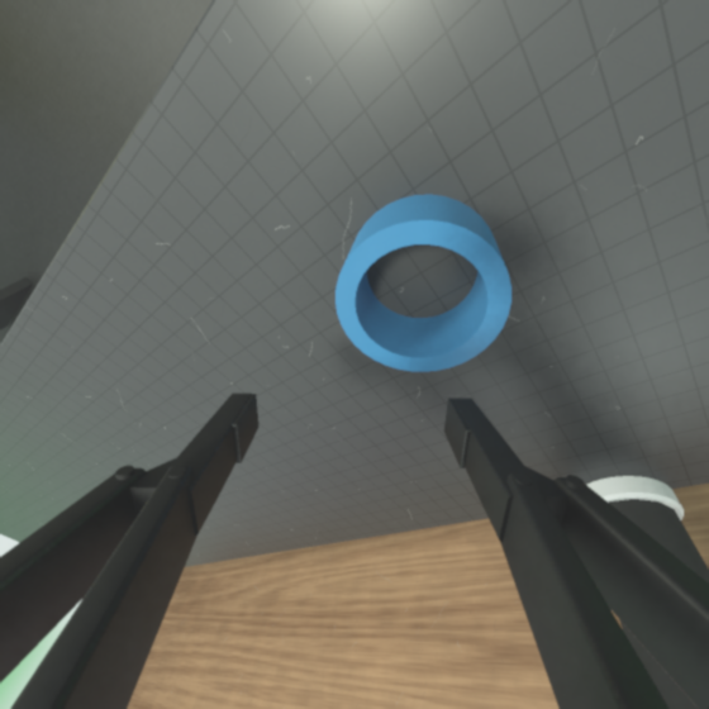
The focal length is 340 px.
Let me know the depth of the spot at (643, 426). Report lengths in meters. 0.287 m
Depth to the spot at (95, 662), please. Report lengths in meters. 0.057 m
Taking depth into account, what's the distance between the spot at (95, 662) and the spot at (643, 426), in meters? 0.370 m
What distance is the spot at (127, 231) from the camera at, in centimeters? 25.4 cm
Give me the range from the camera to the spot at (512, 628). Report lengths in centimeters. 47.9 cm
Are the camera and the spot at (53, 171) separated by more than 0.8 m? yes
